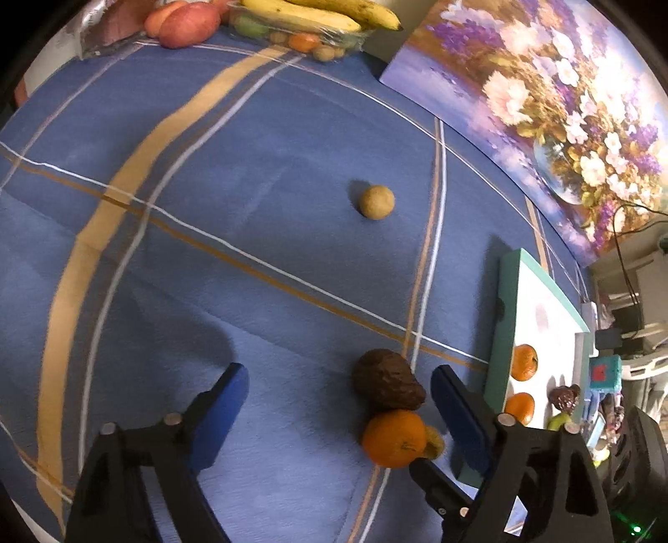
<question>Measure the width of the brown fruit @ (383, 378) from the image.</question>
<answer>approx. 3.0 cm</answer>
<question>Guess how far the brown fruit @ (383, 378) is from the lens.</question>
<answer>approx. 12.7 cm</answer>
